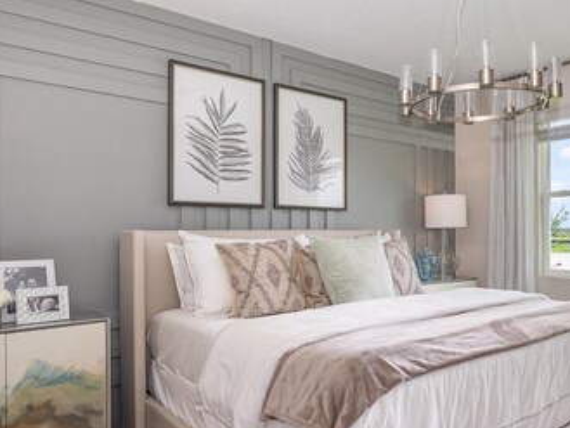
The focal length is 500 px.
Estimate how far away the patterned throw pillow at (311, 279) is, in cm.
287.5
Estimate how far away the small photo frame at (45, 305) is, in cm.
235.0
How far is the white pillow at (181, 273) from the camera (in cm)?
282.6
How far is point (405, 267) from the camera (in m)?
3.297
